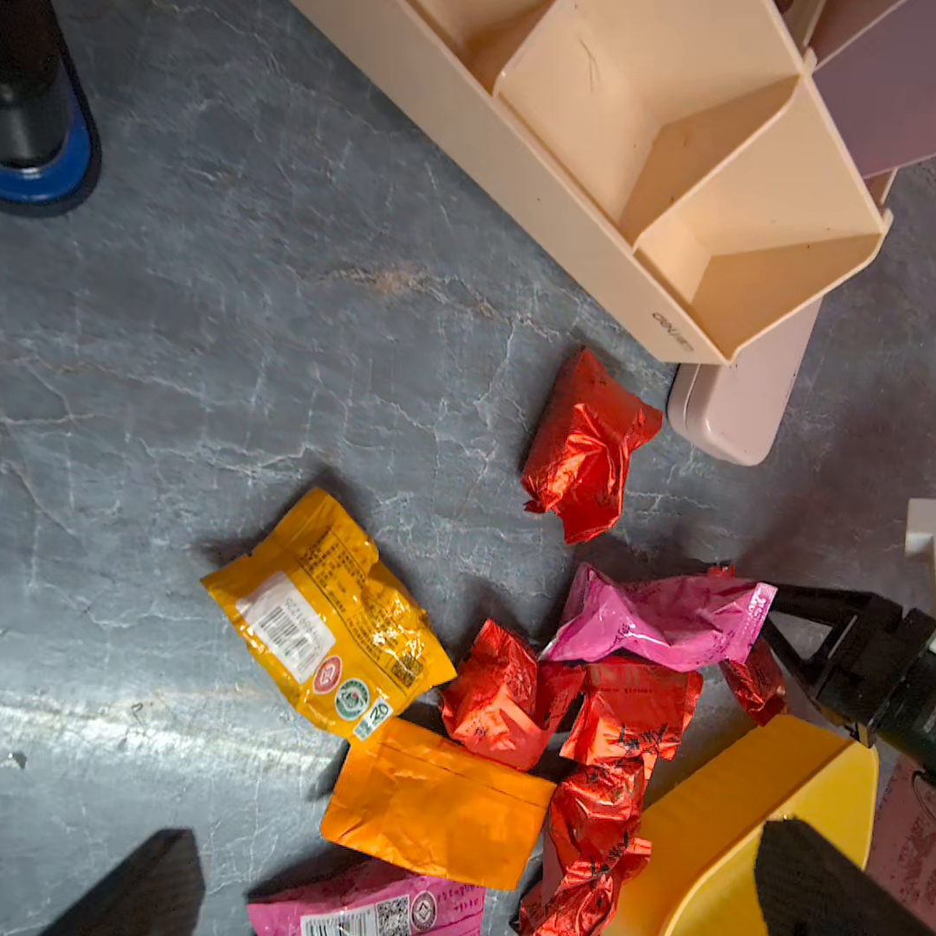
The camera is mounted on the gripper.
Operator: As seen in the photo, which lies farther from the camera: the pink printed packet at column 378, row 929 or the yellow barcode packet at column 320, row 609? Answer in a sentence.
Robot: Comparing the pink printed packet at column 378, row 929 with the yellow barcode packet at column 320, row 609, the object at greater depth is the pink printed packet.
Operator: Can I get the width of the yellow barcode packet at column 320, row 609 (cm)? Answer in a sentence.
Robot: A grasp on the yellow barcode packet at column 320, row 609 requires a jaw opening of about 5.9 cm.
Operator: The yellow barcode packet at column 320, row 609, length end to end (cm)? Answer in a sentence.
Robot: Measured along its longest side, the yellow barcode packet at column 320, row 609 is about 8.9 cm.
